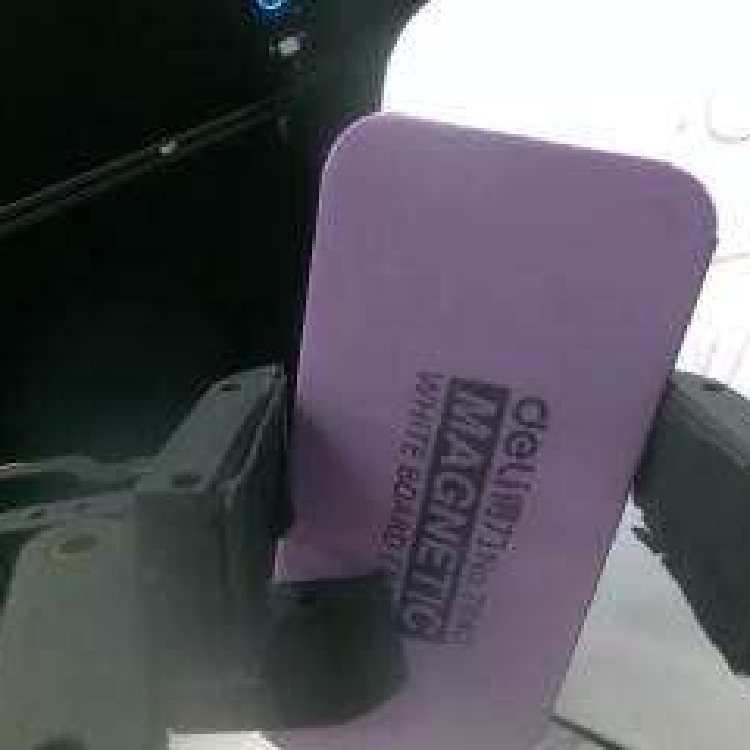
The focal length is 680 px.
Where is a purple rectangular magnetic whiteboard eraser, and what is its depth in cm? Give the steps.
Pixel: (510, 260)
Edges: (294, 426), (632, 469)
Size in pixels = √((632 − 294)² + (469 − 426)²) = 341 px
True size ≈ 4.5 cm
Distance = focal length × true size ÷ size in pixels = 680 × 4.5 ÷ 341 = 9.0 cm
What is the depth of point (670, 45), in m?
0.215
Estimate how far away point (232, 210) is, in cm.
111.6
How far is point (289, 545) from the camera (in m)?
0.094
